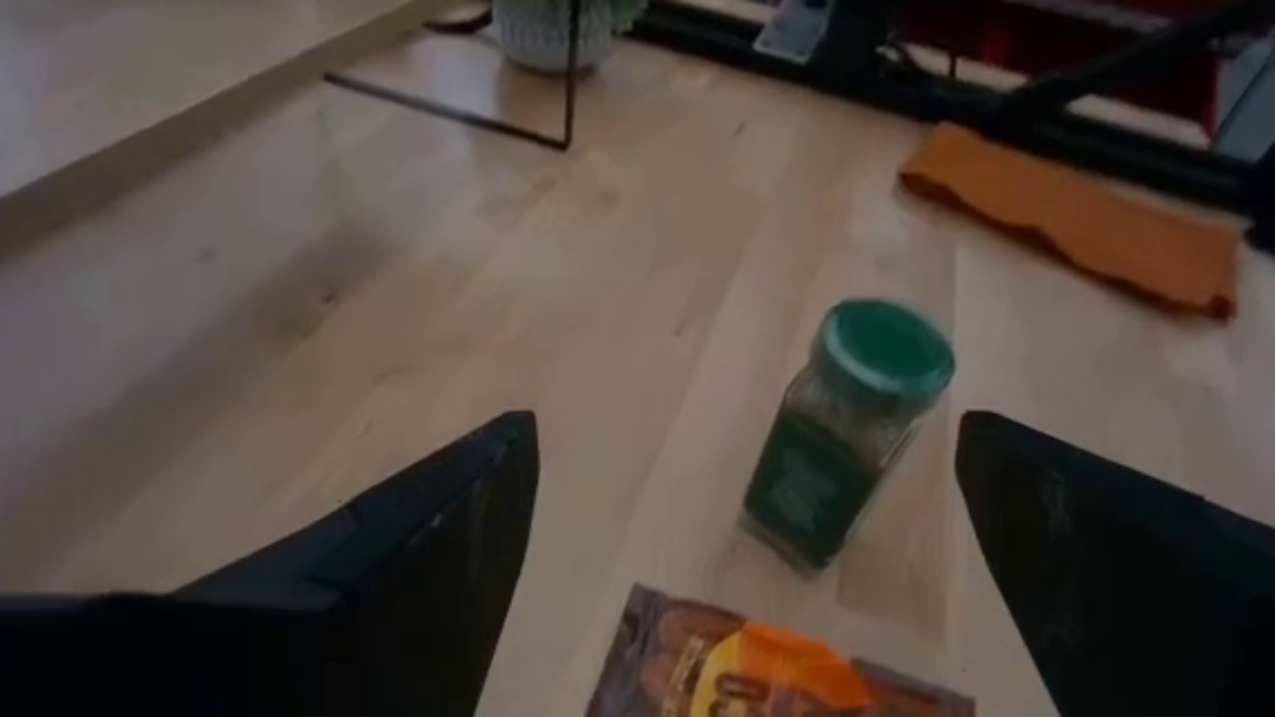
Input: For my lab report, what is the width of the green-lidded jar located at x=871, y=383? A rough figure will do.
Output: roughly 4 centimeters
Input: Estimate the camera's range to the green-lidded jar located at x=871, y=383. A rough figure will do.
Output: roughly 22 centimeters
